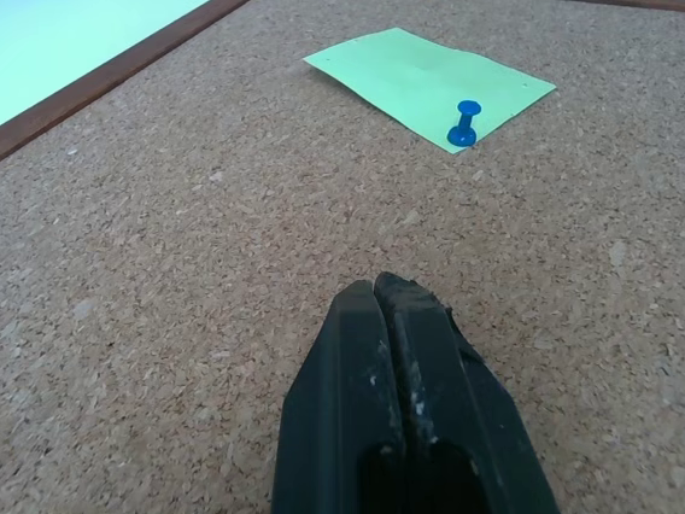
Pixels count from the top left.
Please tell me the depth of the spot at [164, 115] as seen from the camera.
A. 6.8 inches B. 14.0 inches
A.
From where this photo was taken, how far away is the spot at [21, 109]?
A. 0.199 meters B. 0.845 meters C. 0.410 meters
A.
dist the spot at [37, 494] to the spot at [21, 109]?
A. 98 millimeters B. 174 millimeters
B.
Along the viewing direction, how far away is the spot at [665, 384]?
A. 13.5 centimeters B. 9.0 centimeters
B.
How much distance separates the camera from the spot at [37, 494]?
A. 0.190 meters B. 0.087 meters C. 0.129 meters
B.
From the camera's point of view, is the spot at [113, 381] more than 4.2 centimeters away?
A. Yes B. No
A.
